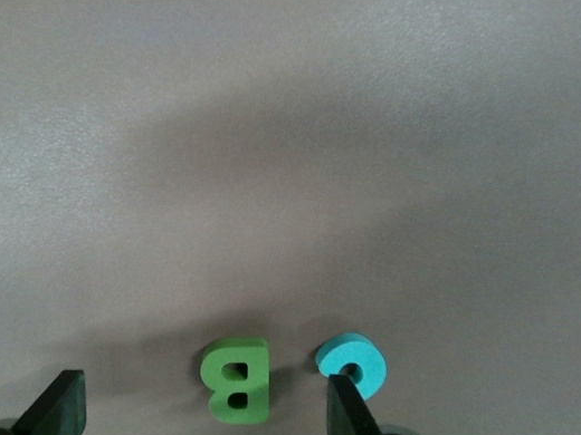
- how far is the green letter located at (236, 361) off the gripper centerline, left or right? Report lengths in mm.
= right: 11
